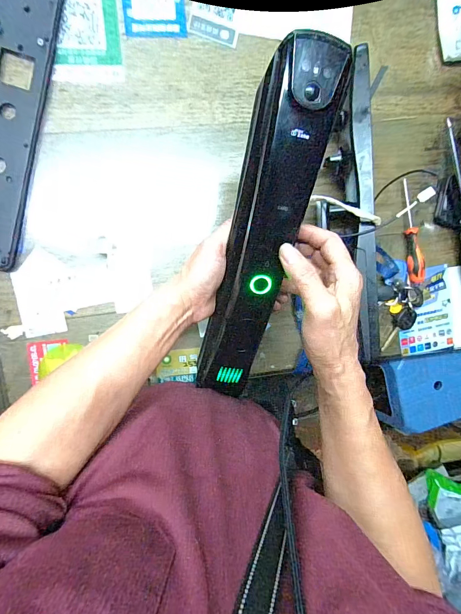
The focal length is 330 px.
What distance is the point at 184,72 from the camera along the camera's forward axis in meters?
0.456

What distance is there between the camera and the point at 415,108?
508 millimetres

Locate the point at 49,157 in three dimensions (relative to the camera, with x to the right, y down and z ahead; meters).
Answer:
(-0.240, -0.198, 0.434)

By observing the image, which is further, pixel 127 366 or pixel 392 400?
pixel 392 400

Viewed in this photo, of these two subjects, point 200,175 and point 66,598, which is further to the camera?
point 200,175

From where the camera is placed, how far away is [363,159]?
0.421 m

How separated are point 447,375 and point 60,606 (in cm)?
107.4

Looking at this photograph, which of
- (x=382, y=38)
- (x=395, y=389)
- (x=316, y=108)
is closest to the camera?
(x=316, y=108)

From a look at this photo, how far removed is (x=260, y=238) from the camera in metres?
0.307

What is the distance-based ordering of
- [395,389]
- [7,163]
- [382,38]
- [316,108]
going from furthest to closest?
[395,389], [382,38], [7,163], [316,108]

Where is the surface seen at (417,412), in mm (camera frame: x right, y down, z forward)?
(555, 313, 969)

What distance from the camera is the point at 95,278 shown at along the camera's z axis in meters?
0.455

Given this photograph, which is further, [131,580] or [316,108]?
[316,108]

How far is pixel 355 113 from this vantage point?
416 mm

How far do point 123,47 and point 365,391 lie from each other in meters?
0.527

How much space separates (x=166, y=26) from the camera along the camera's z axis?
45.2cm

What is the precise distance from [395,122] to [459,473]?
1060 millimetres

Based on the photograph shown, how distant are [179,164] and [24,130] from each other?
0.202 meters

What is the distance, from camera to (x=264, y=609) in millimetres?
183

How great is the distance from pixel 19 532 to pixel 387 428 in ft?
3.550

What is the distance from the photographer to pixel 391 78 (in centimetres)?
50.6

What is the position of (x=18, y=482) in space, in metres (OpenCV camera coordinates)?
(-0.150, 0.124, 0.231)

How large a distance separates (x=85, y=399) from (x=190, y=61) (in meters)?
0.464
